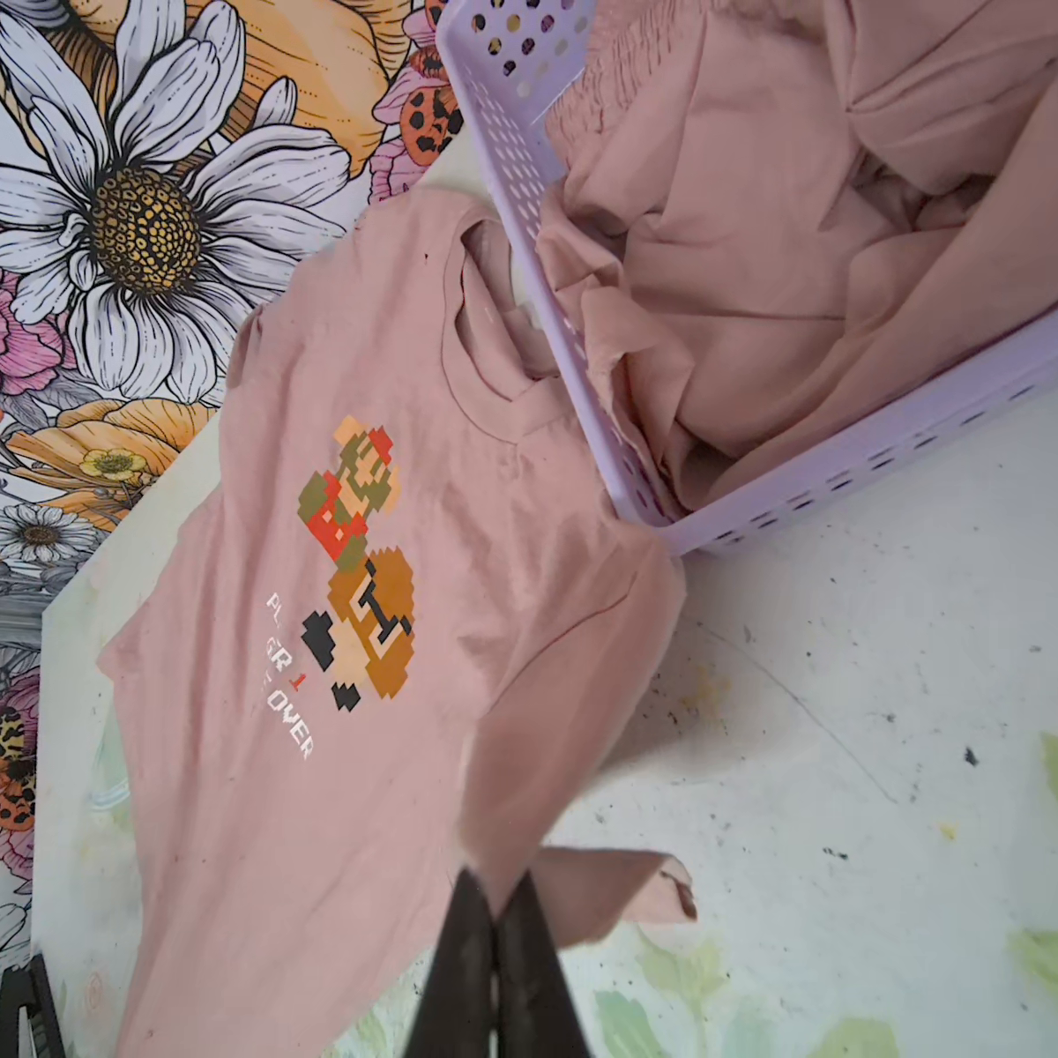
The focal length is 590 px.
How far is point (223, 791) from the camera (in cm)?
49.9
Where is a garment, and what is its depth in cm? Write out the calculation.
Pixel: (383, 659)
Opposite edges: (368, 211), (409, 962)
Apparent size = sqrt((409 - 368)^2 + (962 - 211)^2) = 752 px
Real size ≈ 49.7 cm
Depth = focal length * real size / apparent size = 590 * 49.7 / 752 = 39.0 cm
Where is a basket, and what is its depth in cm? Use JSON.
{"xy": [512, 46], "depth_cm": 35.3}
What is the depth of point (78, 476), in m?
0.666
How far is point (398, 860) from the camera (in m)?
0.369
